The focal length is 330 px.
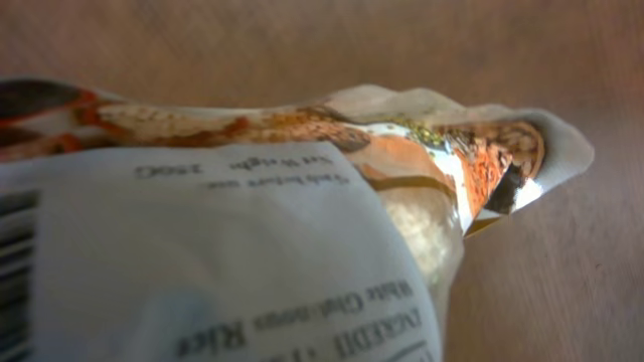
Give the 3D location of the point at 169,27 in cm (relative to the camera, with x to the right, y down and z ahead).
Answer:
(-3.9, -4.0, 8.5)

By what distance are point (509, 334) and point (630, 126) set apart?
107 mm

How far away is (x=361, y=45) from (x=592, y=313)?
18.4cm

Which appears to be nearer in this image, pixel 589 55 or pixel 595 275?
pixel 589 55

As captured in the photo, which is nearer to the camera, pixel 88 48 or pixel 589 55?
pixel 88 48

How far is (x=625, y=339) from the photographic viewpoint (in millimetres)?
183

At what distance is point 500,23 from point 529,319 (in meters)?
0.138

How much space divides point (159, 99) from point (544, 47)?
0.409 ft

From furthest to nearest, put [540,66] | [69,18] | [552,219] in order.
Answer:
1. [552,219]
2. [540,66]
3. [69,18]

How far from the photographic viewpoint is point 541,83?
4.51 inches

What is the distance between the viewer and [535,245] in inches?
5.58

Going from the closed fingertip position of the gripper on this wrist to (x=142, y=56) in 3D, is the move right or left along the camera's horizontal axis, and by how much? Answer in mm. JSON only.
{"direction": "left", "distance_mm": 46}

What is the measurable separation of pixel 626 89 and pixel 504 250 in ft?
0.251

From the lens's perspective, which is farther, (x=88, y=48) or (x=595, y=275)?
(x=595, y=275)

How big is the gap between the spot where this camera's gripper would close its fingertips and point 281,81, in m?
0.064

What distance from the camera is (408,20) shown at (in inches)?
3.83

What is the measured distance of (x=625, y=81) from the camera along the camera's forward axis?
12.2cm

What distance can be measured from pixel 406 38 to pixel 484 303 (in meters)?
0.120

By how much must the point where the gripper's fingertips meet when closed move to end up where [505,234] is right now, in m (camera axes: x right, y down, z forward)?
(0.078, -0.012, 0.041)

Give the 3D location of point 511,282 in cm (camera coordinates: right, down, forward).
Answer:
(8.7, 4.6, 14.7)

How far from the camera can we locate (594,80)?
0.390 ft

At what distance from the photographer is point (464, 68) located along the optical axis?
106 mm

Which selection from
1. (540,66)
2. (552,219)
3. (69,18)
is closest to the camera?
(69,18)

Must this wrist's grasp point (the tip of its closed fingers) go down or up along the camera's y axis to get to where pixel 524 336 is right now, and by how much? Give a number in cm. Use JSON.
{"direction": "down", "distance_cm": 4.4}

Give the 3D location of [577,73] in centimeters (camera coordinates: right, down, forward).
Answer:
(9.3, -3.8, 11.6)

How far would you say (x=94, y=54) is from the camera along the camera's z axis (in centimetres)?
8.3

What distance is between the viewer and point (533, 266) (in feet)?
0.480
